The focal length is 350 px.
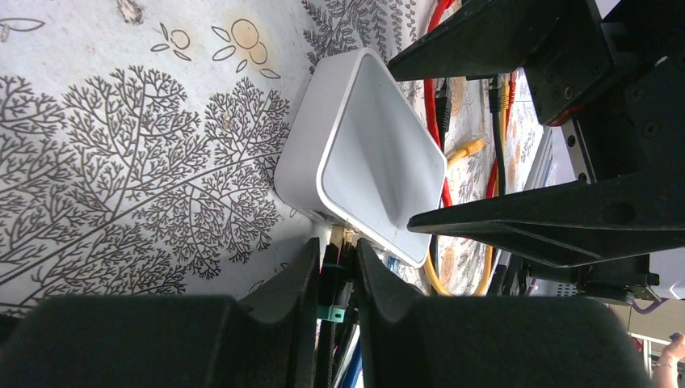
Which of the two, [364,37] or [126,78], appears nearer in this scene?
[126,78]

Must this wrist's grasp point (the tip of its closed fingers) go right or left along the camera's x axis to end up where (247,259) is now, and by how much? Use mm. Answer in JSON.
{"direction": "left", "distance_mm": 33}

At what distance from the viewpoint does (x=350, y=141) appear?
13.4cm

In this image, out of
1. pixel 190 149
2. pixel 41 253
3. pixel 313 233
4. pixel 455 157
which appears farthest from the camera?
pixel 455 157

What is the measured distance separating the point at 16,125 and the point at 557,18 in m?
0.204

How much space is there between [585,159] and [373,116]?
0.340 ft

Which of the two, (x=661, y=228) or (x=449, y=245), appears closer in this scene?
(x=661, y=228)

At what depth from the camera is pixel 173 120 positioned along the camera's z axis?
3.98 inches

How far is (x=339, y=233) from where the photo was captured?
0.473 feet

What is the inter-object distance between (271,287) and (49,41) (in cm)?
7.7

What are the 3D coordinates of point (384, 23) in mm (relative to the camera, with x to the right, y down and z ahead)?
(22, -94, 187)

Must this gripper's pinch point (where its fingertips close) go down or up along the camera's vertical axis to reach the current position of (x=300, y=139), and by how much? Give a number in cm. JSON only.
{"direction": "up", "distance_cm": 4.1}

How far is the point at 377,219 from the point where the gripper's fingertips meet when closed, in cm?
1.9

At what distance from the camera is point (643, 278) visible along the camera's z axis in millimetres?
379

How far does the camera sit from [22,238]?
7.6 centimetres

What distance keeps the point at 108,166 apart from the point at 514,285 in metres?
0.477

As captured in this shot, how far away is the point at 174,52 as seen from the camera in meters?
0.100

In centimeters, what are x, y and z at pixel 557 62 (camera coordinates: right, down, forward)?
(10.3, -6.5, 16.6)

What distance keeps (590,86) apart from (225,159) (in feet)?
0.504

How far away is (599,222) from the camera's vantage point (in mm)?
110

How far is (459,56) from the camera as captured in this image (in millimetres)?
175

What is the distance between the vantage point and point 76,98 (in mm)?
83

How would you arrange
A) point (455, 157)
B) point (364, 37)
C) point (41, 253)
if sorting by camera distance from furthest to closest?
point (455, 157)
point (364, 37)
point (41, 253)

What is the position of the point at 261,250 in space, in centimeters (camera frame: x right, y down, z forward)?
(-3.1, 2.0, 13.0)

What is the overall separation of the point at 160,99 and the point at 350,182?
70 mm

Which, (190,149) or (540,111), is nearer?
(190,149)

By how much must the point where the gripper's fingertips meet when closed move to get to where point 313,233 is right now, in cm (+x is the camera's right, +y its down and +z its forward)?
(-1.1, -0.3, 0.3)
